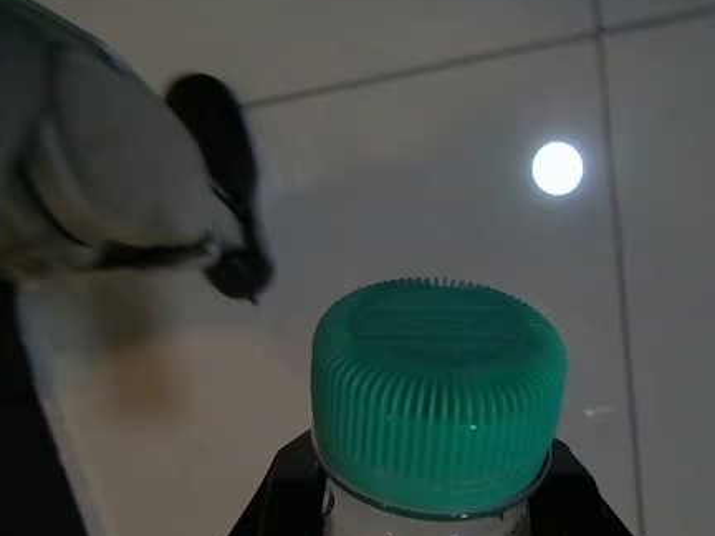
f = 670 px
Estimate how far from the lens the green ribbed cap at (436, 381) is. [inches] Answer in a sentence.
Along the camera's viewing axis, the green ribbed cap at (436, 381) is 2.6 inches out.

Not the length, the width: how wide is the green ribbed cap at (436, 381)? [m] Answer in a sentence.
Width-wise, the green ribbed cap at (436, 381) comes in at 0.027 metres.

